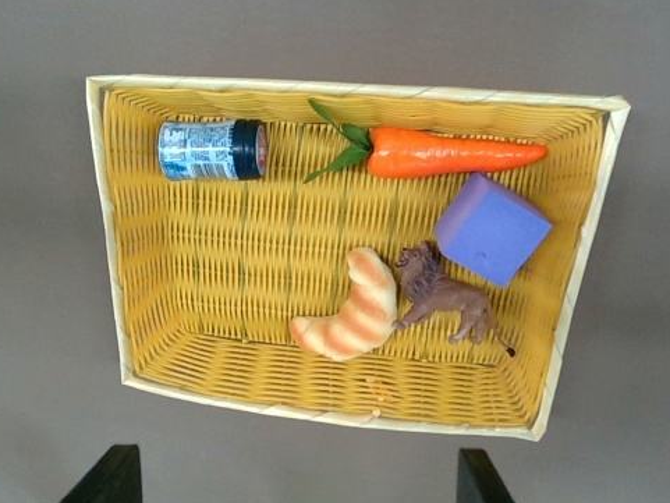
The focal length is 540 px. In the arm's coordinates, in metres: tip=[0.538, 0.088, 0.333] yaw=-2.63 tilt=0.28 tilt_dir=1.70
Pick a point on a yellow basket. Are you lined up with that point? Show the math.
Yellow basket: pixel (217, 261)
Going straight down, the gripper lands at: (363, 194)
Offset right in the picture ≈ -0.136 m
Offset up in the picture ≈ -0.067 m
Picture right, in the arm's axes = (cos(yaw), sin(yaw)) = (cos(-2.63), sin(-2.63)) = (-0.872, -0.490)
Picture up, in the arm's axes = (-sin(yaw), cos(yaw)) = (0.490, -0.872)
Move = offset right · picture right + offset up · picture up = -0.136 · (-0.872, -0.490) + (-0.067) · (0.490, -0.872) = (0.086, 0.125) m
Target = tip + move = (0.538, 0.088) + (0.086, 0.125) = (0.624, 0.213) m
Length of the move = √(0.086² + 0.125²) = 0.152 m
Lined up (within 0.02 m)? 0.152 ≥ 0.02, so no
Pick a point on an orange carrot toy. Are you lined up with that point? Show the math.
Orange carrot toy: pixel (400, 153)
Going straight down, the gripper lands at: (363, 194)
Offset right in the picture ≈ 0.030 m
Offset up in the picture ≈ 0.042 m
Picture right, in the arm's axes = (cos(yaw), sin(yaw)) = (cos(-2.63), sin(-2.63)) = (-0.872, -0.490)
Picture up, in the arm's axes = (-sin(yaw), cos(yaw)) = (0.490, -0.872)
Move = offset right · picture right + offset up · picture up = 0.030 · (-0.872, -0.490) + 0.042 · (0.490, -0.872) = (-0.006, -0.051) m
Target = tip + move = (0.538, 0.088) + (-0.006, -0.051) = (0.532, 0.037) m
Length of the move = √((-0.006)² + (-0.051)²) = 0.051 m
Lined up (within 0.02 m)? 0.051 ≥ 0.02, so no
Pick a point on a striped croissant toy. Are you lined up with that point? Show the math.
Striped croissant toy: pixel (347, 335)
Going straight down, the gripper lands at: (363, 194)
Offset right in the picture ≈ -0.012 m
Offset up in the picture ≈ -0.122 m
Picture right, in the arm's axes = (cos(yaw), sin(yaw)) = (cos(-2.63), sin(-2.63)) = (-0.872, -0.490)
Picture up, in the arm's axes = (-sin(yaw), cos(yaw)) = (0.490, -0.872)
Move = offset right · picture right + offset up · picture up = -0.012 · (-0.872, -0.490) + (-0.122) · (0.490, -0.872) = (-0.049, 0.112) m
Target = tip + move = (0.538, 0.088) + (-0.049, 0.112) = (0.489, 0.200) m
Length of the move = √((-0.049)² + 0.112²) = 0.122 m
Lined up (within 0.02 m)? 0.122 ≥ 0.02, so no
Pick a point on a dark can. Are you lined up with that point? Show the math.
Dark can: pixel (230, 149)
Going straight down, the gripper lands at: (363, 194)
Offset right in the picture ≈ -0.100 m
Offset up in the picture ≈ 0.046 m
Picture right, in the arm's axes = (cos(yaw), sin(yaw)) = (cos(-2.63), sin(-2.63)) = (-0.872, -0.490)
Picture up, in the arm's axes = (-sin(yaw), cos(yaw)) = (0.490, -0.872)
Move = offset right · picture right + offset up · picture up = -0.100 · (-0.872, -0.490) + 0.046 · (0.490, -0.872) = (0.110, 0.009) m
Target = tip + move = (0.538, 0.088) + (0.110, 0.009) = (0.648, 0.097) m
Length of the move = √(0.110² + 0.009²) = 0.110 m
Lined up (within 0.02 m)? 0.110 ≥ 0.02, so no
